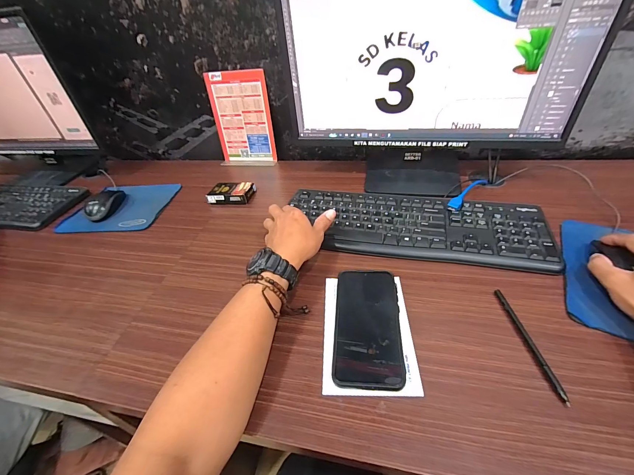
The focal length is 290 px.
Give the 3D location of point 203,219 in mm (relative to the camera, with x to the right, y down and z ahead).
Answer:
(-235, -38, 599)

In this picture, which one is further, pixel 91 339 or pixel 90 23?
pixel 90 23

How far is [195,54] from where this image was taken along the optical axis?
0.656 m

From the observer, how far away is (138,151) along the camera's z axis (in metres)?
0.878

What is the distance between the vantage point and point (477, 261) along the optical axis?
0.424 meters

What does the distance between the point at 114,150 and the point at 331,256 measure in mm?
826

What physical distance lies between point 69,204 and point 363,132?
0.701 meters

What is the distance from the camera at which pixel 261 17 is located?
1.931ft

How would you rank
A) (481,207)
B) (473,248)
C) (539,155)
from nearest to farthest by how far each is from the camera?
(473,248) < (481,207) < (539,155)

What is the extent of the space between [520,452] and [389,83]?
54.0 centimetres

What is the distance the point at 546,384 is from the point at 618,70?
60.7 centimetres

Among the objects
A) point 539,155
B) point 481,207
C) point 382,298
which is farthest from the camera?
point 539,155

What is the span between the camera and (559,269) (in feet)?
1.293

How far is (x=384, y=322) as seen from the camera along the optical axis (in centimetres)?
35.7

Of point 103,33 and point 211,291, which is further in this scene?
point 103,33

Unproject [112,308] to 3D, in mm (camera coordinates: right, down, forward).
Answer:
(-306, 107, 433)

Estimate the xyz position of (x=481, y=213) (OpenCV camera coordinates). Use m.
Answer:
(0.275, -0.040, 0.483)

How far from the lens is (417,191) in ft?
1.903

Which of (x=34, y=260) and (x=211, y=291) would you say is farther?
(x=34, y=260)

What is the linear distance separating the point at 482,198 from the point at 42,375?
0.742m

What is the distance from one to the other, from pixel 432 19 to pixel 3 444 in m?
1.139

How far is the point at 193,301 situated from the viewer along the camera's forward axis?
43.5 centimetres

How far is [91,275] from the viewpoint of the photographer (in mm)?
493
